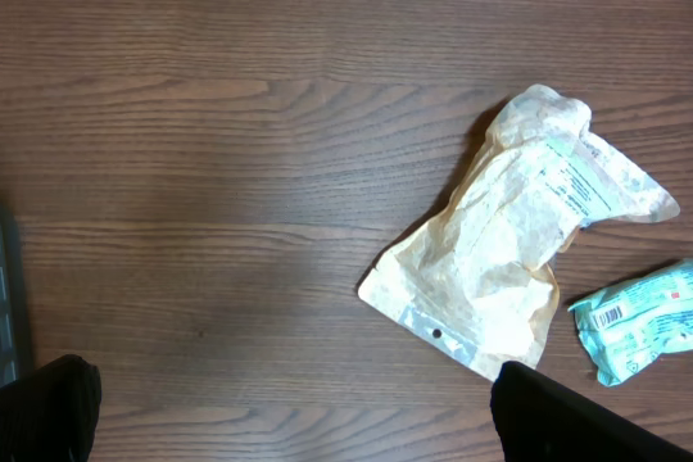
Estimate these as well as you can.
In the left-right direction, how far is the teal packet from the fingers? right 11.4 inches
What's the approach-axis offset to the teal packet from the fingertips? 8.2 inches
